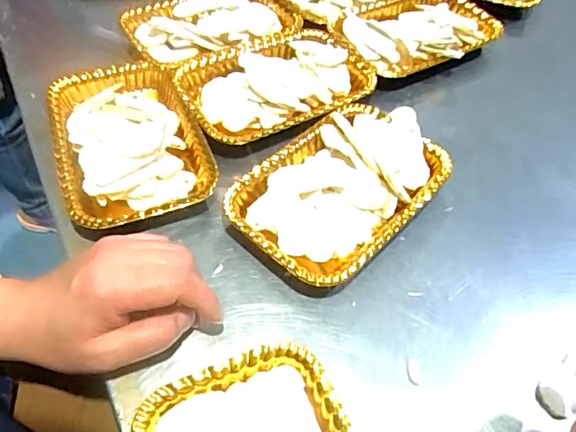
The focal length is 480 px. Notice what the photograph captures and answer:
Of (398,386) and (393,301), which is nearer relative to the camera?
(398,386)

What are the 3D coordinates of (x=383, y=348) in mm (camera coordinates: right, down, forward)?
(67, 93, 344)

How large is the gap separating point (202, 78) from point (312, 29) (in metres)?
0.140

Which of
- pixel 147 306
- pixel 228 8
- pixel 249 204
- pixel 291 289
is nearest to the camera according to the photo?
pixel 147 306

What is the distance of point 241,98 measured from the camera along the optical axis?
46.1 cm

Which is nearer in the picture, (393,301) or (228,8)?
(393,301)

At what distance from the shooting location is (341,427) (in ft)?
0.961

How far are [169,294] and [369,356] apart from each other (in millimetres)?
148

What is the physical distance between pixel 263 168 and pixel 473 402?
23.1 centimetres

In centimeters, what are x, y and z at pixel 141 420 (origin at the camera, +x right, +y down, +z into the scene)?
(-8.7, 12.1, 28.5)

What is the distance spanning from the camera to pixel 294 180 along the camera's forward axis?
408 millimetres

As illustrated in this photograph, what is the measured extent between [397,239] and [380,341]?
3.65 inches

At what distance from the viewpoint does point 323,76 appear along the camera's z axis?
19.44 inches

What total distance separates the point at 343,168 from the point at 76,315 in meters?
0.242

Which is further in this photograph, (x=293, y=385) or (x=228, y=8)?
(x=228, y=8)

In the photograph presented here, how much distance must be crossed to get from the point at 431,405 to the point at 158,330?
7.33 inches

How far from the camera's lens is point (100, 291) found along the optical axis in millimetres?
281

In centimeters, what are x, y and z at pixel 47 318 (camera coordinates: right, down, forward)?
(-14.6, 6.2, 28.9)

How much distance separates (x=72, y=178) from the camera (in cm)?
38.4

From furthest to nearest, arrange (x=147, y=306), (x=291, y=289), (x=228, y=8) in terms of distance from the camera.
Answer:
(x=228, y=8) > (x=291, y=289) > (x=147, y=306)

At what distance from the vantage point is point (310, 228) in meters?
0.401

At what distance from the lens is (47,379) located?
0.369 m

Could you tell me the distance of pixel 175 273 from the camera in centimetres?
29.8
